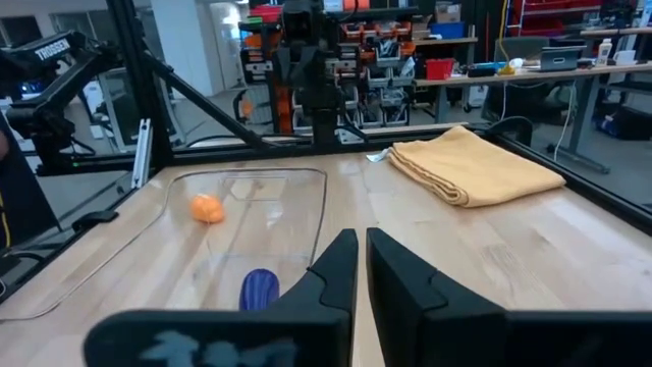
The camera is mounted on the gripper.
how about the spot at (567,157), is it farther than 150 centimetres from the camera Yes
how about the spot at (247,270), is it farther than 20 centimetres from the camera Yes
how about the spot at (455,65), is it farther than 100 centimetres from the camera Yes
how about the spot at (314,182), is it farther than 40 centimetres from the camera Yes
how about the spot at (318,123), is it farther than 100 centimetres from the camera No
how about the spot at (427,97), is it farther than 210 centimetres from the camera Yes
